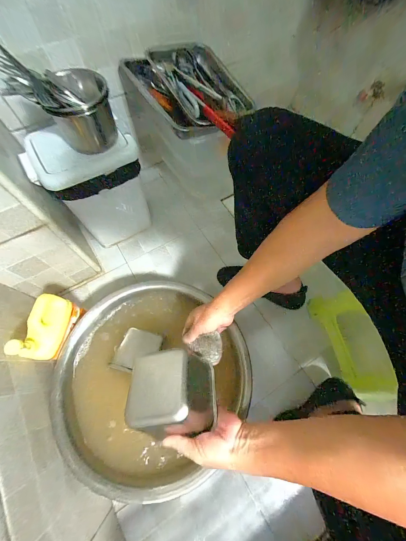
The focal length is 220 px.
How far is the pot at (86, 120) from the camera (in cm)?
51.3
